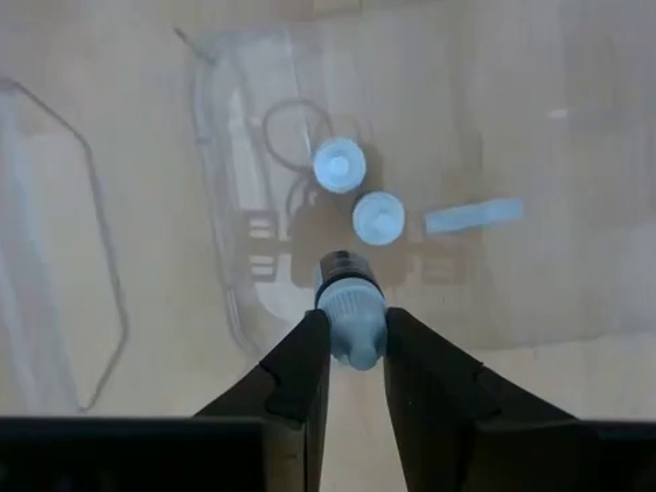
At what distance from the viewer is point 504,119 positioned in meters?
0.202

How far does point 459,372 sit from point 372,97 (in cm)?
15.9

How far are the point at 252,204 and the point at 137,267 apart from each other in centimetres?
6.4

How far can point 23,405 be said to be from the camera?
0.220 m

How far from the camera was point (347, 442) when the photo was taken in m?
0.217

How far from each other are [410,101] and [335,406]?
14.9 centimetres

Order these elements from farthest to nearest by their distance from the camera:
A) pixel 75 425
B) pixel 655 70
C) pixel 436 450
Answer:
pixel 655 70, pixel 436 450, pixel 75 425

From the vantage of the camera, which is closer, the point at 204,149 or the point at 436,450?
the point at 436,450

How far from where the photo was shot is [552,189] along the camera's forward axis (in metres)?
0.204

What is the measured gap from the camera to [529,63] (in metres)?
0.200

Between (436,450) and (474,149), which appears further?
(474,149)

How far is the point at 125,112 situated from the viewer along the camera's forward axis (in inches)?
8.13

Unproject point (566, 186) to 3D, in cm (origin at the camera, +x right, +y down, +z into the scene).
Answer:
(10.9, -2.7, 20.4)

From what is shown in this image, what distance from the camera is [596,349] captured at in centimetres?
20.9

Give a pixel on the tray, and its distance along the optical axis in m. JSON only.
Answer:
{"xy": [219, 163], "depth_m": 0.207}

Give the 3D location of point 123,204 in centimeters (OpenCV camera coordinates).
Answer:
(-9.8, -2.0, 21.0)

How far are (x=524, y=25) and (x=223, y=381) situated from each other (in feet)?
0.711

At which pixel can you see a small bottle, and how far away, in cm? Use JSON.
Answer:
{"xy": [350, 304], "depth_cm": 10.4}

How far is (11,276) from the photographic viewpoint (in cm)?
21.5
